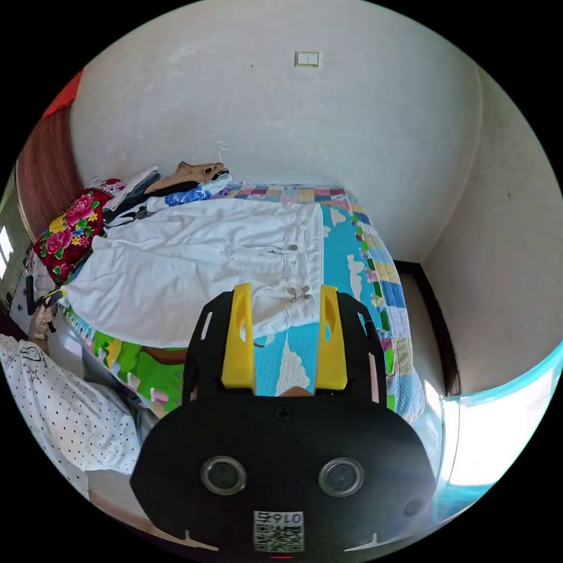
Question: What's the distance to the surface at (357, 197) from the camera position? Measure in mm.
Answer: Approximately 1082 mm

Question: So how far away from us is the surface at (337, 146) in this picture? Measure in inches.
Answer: Approximately 32.3 in

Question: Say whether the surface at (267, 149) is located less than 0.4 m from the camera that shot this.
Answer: No

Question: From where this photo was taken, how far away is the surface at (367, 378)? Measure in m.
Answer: Approximately 0.058 m

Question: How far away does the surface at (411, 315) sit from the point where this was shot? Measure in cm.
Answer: Approximately 134.7 cm

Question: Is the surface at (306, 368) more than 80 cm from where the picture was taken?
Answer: No

